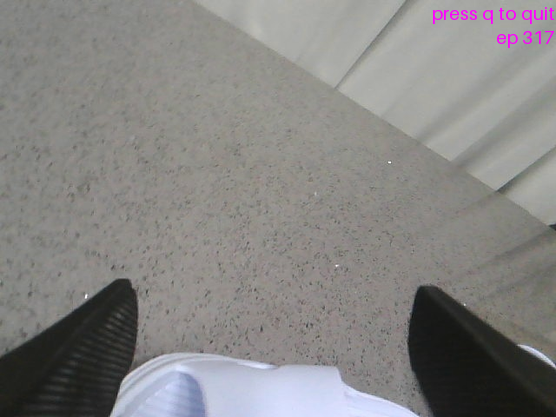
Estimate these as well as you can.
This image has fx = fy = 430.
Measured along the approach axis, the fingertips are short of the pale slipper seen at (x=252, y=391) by 7 cm.
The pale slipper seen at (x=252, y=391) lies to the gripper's left.
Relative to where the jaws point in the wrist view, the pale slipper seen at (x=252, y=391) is 10 cm down.
